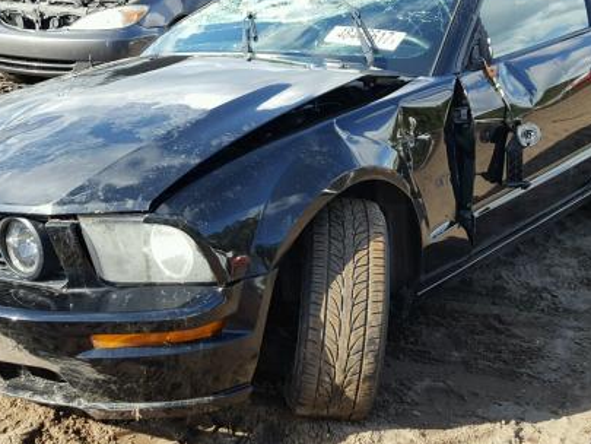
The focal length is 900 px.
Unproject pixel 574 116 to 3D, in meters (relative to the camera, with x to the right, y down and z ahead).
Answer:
(1.24, -0.47, 4.04)

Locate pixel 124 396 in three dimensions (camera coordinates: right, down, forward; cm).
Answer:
(-47, 48, 248)

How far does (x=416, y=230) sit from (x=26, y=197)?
1.33 meters

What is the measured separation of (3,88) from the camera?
8066 millimetres

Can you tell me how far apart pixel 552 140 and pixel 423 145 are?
3.29 ft

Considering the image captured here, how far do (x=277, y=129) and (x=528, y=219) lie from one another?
5.07 ft

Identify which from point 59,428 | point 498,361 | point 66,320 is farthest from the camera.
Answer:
point 498,361

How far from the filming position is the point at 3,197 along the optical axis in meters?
2.56

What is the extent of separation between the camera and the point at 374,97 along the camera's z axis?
123 inches

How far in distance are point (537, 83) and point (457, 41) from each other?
0.49 meters

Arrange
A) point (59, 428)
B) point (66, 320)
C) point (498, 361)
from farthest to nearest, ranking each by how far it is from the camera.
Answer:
point (498, 361) > point (59, 428) > point (66, 320)

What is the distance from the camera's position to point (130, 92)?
327 cm

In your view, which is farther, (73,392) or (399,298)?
(399,298)

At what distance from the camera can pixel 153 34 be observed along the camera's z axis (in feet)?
24.5

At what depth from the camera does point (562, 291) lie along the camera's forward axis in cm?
413

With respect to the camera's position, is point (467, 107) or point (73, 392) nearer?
point (73, 392)

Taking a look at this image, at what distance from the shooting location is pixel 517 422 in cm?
302

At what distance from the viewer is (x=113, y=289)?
2.46 metres

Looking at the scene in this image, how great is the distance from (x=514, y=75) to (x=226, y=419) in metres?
1.79

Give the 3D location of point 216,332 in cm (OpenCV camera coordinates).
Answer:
(-22, 31, 250)

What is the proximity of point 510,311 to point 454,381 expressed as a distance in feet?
2.36

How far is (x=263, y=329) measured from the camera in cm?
260
